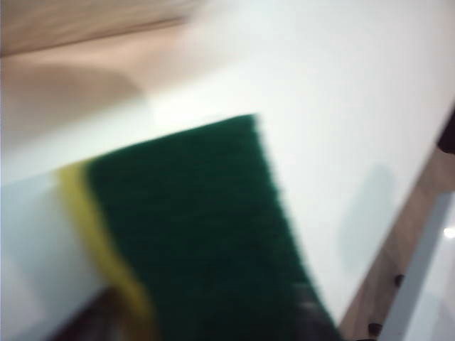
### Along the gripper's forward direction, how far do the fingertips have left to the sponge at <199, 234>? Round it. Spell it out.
One centimetre

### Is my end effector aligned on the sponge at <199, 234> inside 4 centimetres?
Yes

